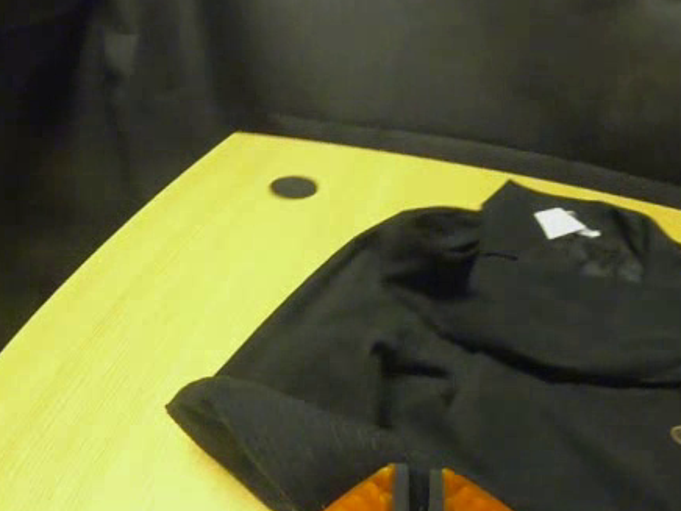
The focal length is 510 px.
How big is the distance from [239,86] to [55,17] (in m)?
0.335

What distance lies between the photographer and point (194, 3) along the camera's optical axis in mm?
688

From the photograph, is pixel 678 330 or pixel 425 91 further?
pixel 425 91

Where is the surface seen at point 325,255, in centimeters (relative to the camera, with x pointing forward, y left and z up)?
(40.4, 1.2, 0.0)

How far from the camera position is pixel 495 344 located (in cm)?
29.8

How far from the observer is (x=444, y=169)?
0.566 m

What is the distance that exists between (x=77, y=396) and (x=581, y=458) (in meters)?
0.302

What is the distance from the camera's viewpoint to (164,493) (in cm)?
22.1

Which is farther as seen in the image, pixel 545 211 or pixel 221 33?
pixel 221 33

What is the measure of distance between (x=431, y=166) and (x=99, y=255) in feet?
1.258

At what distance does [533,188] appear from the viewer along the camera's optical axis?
56.4 centimetres

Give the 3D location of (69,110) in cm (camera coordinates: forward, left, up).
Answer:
(64.1, 42.0, 24.5)

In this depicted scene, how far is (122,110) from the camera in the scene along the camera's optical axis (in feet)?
2.457

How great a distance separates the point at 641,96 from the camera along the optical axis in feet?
1.982

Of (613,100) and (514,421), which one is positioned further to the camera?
(613,100)

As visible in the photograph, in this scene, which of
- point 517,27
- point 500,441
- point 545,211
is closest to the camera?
point 500,441

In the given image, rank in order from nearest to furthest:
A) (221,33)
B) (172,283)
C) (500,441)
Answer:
(500,441) < (172,283) < (221,33)

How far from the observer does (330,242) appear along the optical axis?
421 mm

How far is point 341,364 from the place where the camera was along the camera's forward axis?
28.4cm

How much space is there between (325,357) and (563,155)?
58.4cm

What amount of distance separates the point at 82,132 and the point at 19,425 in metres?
0.593

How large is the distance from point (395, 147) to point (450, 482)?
68.0 cm

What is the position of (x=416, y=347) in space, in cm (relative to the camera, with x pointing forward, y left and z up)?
(30.0, -4.6, -6.5)
